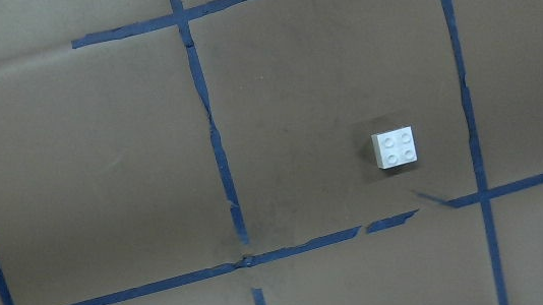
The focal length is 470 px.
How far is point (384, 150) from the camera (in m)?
0.434
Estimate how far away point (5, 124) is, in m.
0.439
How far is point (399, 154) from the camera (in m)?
0.435
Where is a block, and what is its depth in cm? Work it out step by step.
Position in the image: (395, 149)
Opposite edges: (375, 152), (413, 143)
Apparent span = sqrt((413 - 375)^2 + (152 - 143)^2) = 39 px
True span ≈ 3.5 cm
Distance from the camera = focal length * true span / apparent span = 470 * 3.5 / 39 = 42.2 cm
